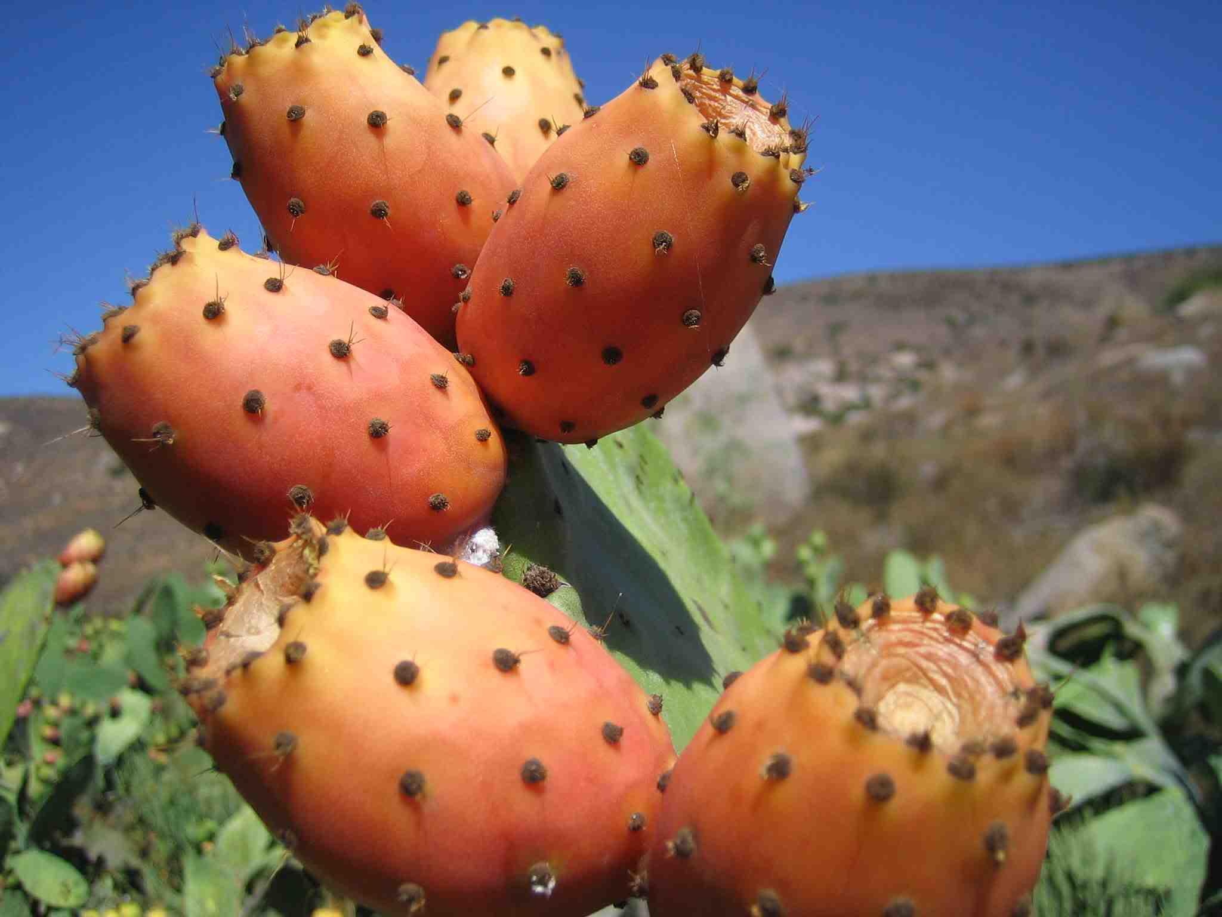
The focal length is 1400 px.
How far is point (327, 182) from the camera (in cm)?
25.5
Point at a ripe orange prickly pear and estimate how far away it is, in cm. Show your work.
Pixel: (286, 401)
Endpoints: (85, 339), (502, 474)
Apparent size = √((502 - 85)² + (474 - 339)²) = 438 px
Actual size ≈ 7.3 cm
Depth = focal length × actual size / apparent size = 1400 × 7.3 / 438 = 23.3 cm
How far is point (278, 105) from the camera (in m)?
0.254
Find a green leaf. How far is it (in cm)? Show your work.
Pixel: (635, 566)
Endpoints: (525, 437), (726, 671)
Apparent size = √((726 - 525)² + (671 - 437)²) = 308 px
Actual size ≈ 6.9 cm
Depth = focal length × actual size / apparent size = 1400 × 6.9 / 308 = 31.4 cm
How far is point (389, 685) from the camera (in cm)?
20.4
